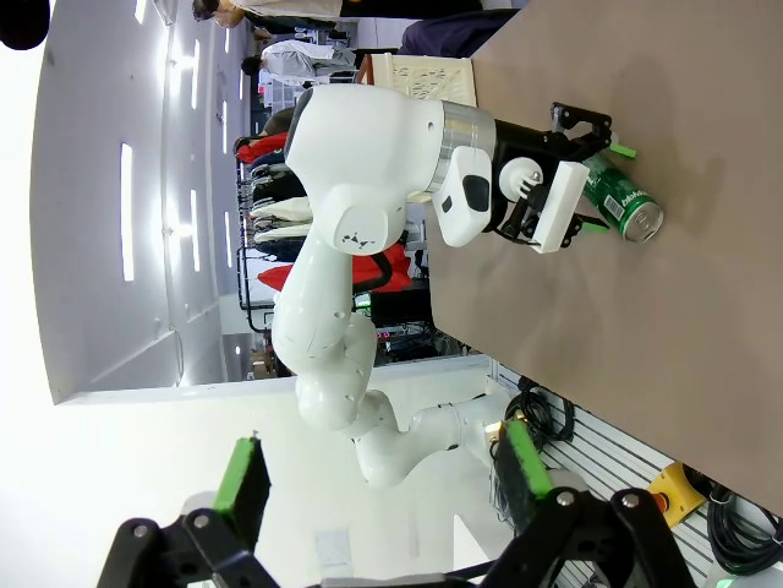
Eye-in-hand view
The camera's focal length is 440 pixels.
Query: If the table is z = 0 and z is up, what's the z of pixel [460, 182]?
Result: 219 mm
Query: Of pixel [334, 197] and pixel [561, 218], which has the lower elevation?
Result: pixel [561, 218]
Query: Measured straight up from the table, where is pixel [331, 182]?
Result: 318 mm
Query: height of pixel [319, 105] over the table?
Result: 327 mm
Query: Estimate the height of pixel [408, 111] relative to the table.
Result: 254 mm
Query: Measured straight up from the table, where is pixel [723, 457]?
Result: 0 mm
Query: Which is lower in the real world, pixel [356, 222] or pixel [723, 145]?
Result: pixel [723, 145]
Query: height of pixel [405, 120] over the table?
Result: 258 mm
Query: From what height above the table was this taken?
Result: 359 mm
